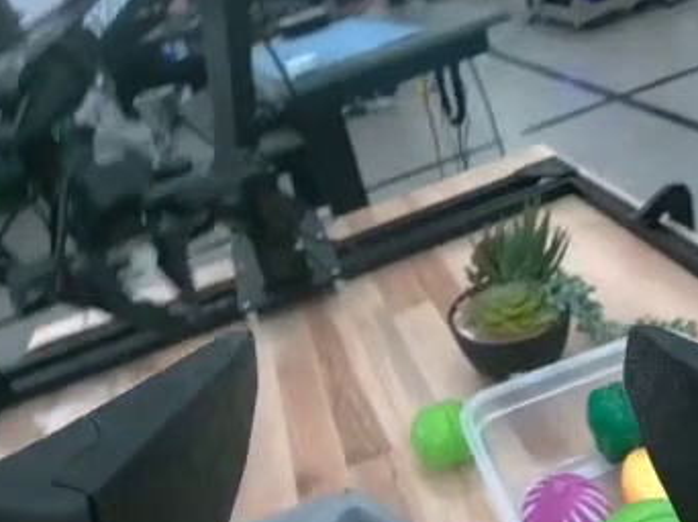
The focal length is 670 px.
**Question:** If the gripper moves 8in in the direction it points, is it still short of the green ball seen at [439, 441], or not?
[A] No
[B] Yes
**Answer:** B

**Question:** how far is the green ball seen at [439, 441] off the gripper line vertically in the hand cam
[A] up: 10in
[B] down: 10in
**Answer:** B

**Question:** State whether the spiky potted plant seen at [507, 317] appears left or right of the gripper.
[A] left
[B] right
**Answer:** B

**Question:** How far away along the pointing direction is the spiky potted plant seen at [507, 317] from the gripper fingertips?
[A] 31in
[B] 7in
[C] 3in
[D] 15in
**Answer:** D

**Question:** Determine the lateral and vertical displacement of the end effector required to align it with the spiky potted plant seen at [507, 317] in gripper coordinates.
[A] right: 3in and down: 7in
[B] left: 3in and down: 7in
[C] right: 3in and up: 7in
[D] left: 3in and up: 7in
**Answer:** A

